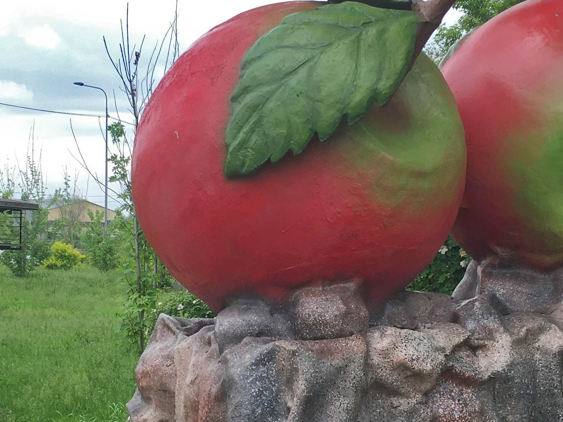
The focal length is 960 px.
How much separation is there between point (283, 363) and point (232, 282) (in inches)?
14.0

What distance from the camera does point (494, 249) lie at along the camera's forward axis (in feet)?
10.6

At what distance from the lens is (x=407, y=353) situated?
2.60 m

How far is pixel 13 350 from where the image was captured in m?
11.8

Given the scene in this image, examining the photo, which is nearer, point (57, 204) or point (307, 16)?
point (307, 16)

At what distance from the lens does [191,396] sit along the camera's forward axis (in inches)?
104

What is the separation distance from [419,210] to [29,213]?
3535cm

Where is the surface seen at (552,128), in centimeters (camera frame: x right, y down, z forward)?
(81, -24, 296)

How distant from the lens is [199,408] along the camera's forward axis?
2.60m

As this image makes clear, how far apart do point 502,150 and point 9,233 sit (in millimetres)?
19926

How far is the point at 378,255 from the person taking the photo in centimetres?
274

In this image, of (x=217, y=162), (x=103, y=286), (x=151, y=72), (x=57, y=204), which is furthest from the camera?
(x=57, y=204)

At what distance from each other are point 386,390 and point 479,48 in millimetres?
1186

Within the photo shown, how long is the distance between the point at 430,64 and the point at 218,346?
103 centimetres

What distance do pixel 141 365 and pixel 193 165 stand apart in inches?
27.2

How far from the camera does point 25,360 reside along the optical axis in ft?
36.2

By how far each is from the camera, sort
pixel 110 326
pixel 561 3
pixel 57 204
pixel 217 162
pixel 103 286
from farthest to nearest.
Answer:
pixel 57 204, pixel 103 286, pixel 110 326, pixel 561 3, pixel 217 162

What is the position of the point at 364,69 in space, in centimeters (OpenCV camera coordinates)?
(22, -37, 263)

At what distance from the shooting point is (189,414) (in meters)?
2.65

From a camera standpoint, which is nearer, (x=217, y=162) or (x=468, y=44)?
(x=217, y=162)

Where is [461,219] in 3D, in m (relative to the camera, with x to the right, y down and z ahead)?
(0.60, 0.03, 3.26)

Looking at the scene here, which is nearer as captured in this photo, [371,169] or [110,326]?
[371,169]

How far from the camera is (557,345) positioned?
2811mm
